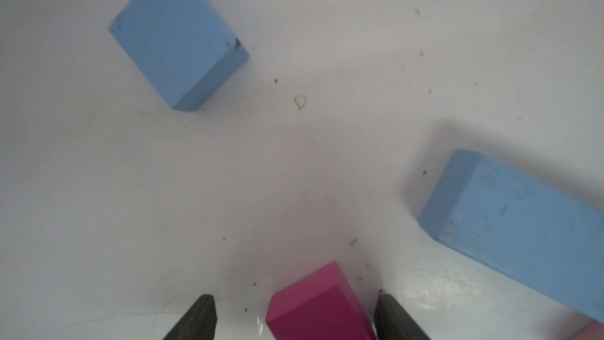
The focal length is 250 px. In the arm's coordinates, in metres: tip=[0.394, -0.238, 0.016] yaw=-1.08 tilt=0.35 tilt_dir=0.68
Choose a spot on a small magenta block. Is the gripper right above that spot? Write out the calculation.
Small magenta block: pixel (319, 328)
Where the gripper would land: (297, 310)
Gap right in the image ≈ 0.008 m
Gap up in the image ≈ 0.002 m
Image right, in the arm's axes = (cos(yaw), sin(yaw)) = (cos(-1.08), sin(-1.08)) = (0.471, -0.882)
Image up, in the arm's axes = (-sin(yaw), cos(yaw)) = (0.882, 0.471)
Move = gap right × image right + gap up × image up = 0.008 × (0.471, -0.882) + 0.002 × (0.882, 0.471) = (0.006, -0.006) m
Goal = tip + move = (0.394, -0.238) + (0.006, -0.006) = (0.400, -0.244) m
Length of the move = √(0.006² + (-0.006)²) = 0.008 m
Lined up (within 0.02 m)? 0.008 < 0.02, so yes
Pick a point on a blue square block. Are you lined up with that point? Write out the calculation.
Blue square block: pixel (178, 35)
Where the gripper would land: (297, 310)
Gap right in the image ≈ -0.035 m
Gap up in the image ≈ 0.089 m
Image right, in the arm's axes = (cos(yaw), sin(yaw)) = (cos(-1.08), sin(-1.08)) = (0.471, -0.882)
Image up, in the arm's axes = (-sin(yaw), cos(yaw)) = (0.882, 0.471)
Move = gap right × image right + gap up × image up = -0.035 × (0.471, -0.882) + 0.089 × (0.882, 0.471) = (0.062, 0.073) m
Goal = tip + move = (0.394, -0.238) + (0.062, 0.073) = (0.456, -0.165) m
Length of the move = √(0.062² + 0.073²) = 0.096 m
Lined up (within 0.02 m)? 0.096 ≥ 0.02, so no
